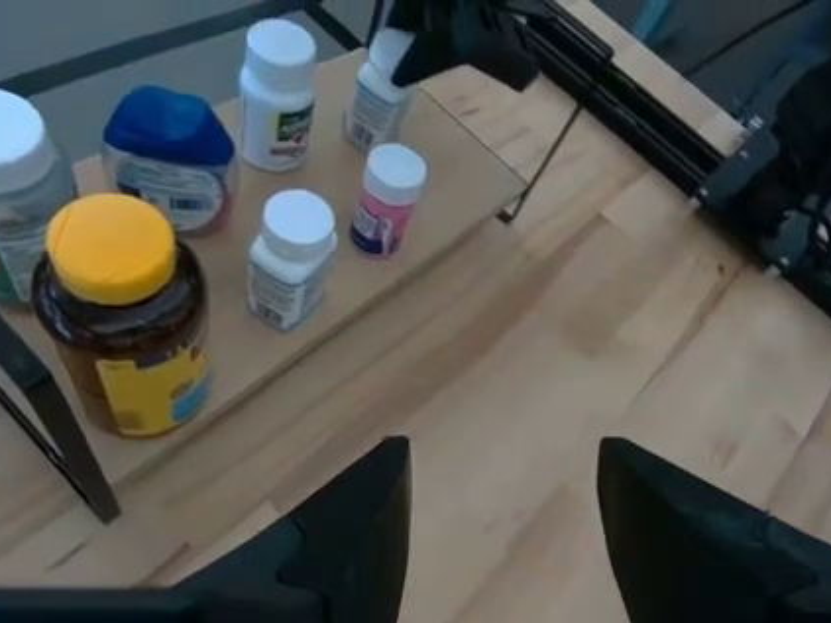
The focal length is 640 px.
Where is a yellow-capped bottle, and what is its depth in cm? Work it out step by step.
Position in the image: (118, 276)
Endpoints: (58, 348), (202, 275)
Size in pixels = sqrt((202 - 58)**2 + (348 - 275)**2) = 161 px
True size ~ 6.7 cm
Distance from the camera = focal length * true size / size in pixels = 640 * 6.7 / 161 = 26.6 cm
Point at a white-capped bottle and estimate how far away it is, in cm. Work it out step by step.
Position in the image: (380, 107)
Endpoints: (359, 82), (409, 98)
Size in pixels = sqrt((409 - 359)**2 + (98 - 82)**2) = 52 px
True size ~ 3.8 cm
Distance from the camera = focal length * true size / size in pixels = 640 * 3.8 / 52 = 46.8 cm
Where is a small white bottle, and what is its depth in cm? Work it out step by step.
Position in the image: (279, 61)
Endpoints: (238, 93), (312, 98)
Size in pixels = sqrt((312 - 238)**2 + (98 - 93)**2) = 74 px
True size ~ 4.9 cm
Distance from the camera = focal length * true size / size in pixels = 640 * 4.9 / 74 = 42.4 cm
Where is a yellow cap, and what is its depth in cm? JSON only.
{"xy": [109, 232], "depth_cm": 25.7}
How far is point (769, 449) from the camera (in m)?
0.55
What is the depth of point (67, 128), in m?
1.53
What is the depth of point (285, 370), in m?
0.45
